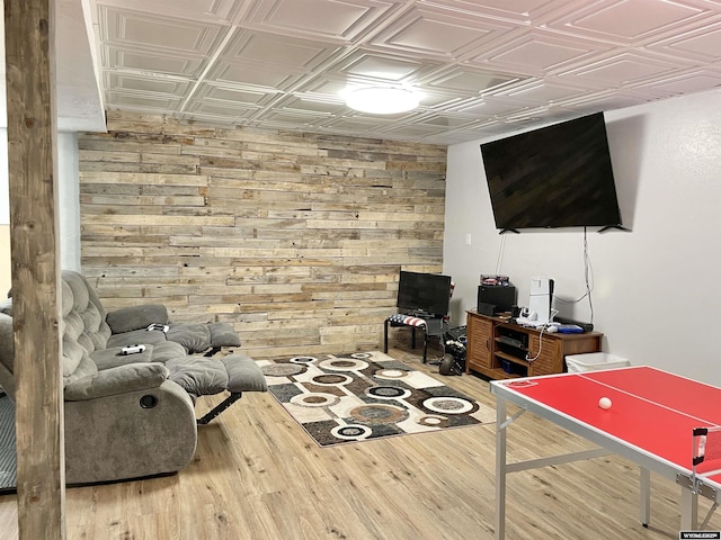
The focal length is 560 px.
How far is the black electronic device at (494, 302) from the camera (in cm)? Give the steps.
Opposite edges: (476, 300), (516, 300)
Actual size ≈ 39.1 cm
Size in the image = 516 - 476 = 40 px
Depth = focal length * actual size / size in the image = 560 * 39.1 / 40 = 547.4 cm
